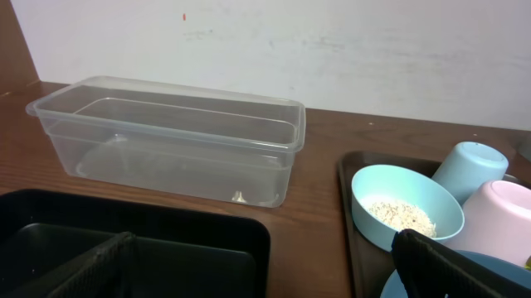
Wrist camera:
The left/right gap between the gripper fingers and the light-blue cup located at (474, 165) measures 246 millimeters right.
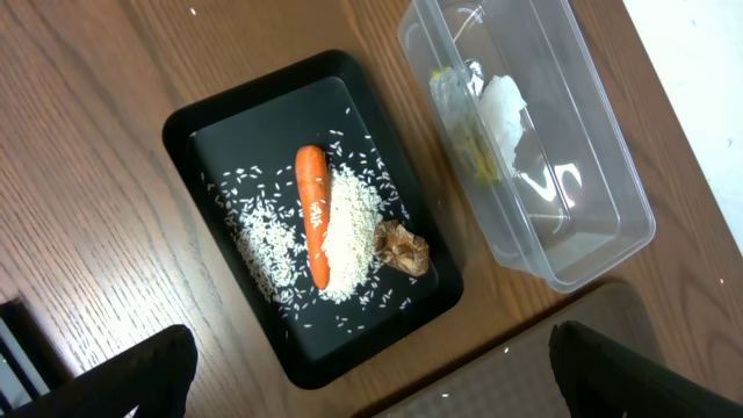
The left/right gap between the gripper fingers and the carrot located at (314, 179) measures 56 millimeters left.
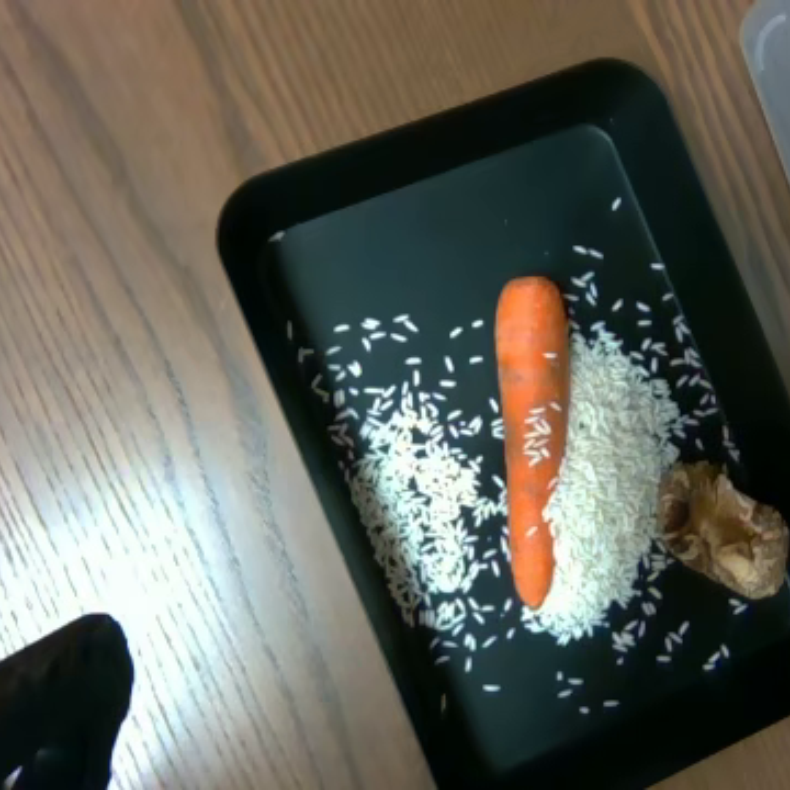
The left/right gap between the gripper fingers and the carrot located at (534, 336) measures 27 millimeters right.
